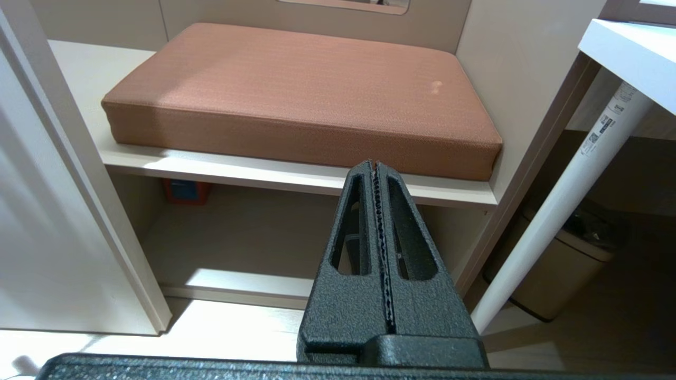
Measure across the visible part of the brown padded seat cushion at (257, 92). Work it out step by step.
Real span: about 66.3 cm
Opposite edges: (123, 79), (489, 117)
Span in the image = sqrt((489 - 123)^2 + (117 - 79)^2) = 368 px
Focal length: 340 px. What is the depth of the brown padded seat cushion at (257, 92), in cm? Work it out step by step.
Distance from the camera = focal length * real span / span in the image = 340 * 66.3 / 368 = 61.3 cm
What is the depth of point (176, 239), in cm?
89.0
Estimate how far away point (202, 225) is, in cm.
92.9
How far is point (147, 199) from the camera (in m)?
0.876
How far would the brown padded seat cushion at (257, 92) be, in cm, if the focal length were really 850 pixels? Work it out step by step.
Distance from the camera = focal length * real span / span in the image = 850 * 66.3 / 368 = 153.1 cm
